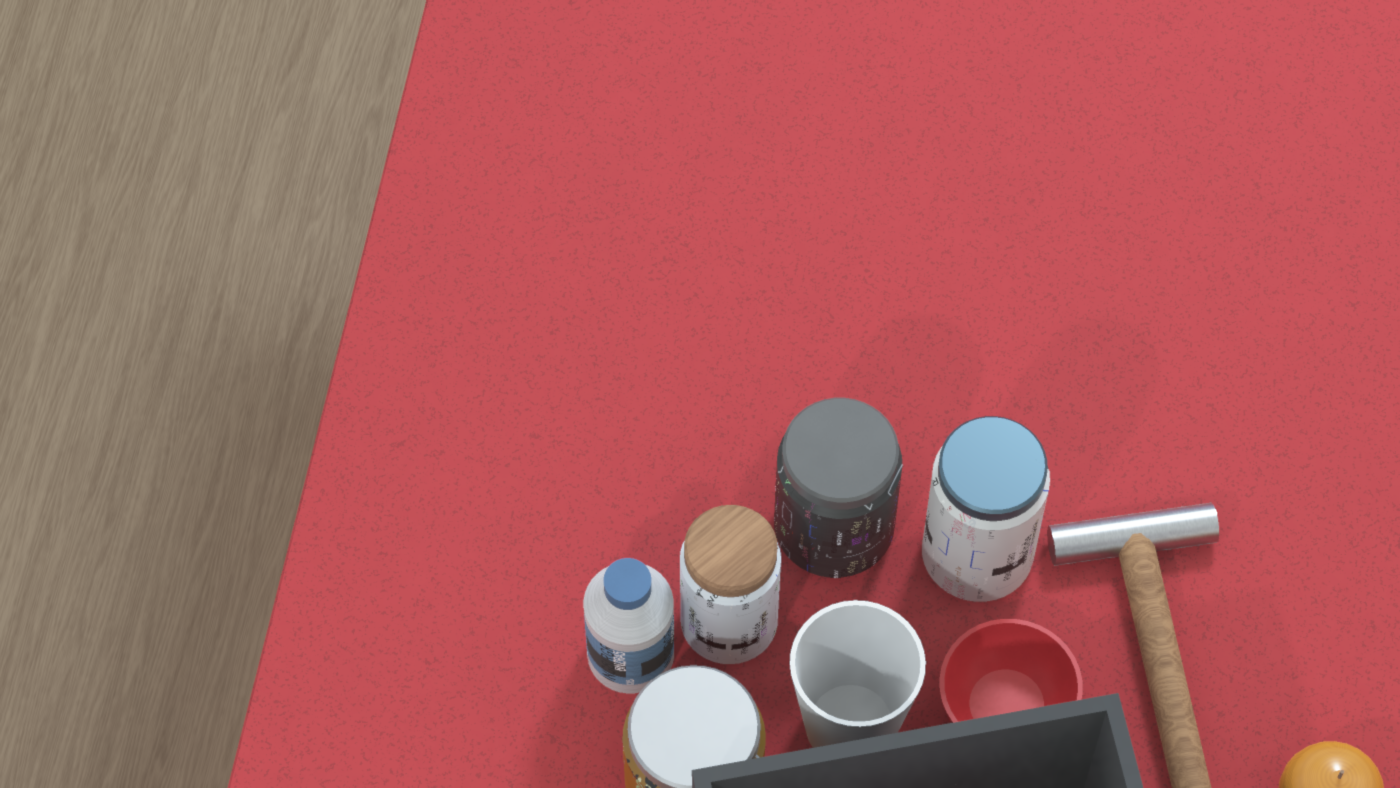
From the viewpoint of this photo, the hammer is 222 centimeters away.
A grasp on the cup requires a jaw opening of about 9 centimeters.
The jar located at 689,727 lies at roughly 211 centimeters from the camera.
Measured in 3D, the distance from the hammer located at 1151,612 to the cup located at 855,672 is 20 centimeters.
The camera's distance to the cup comes out to 221 centimeters.
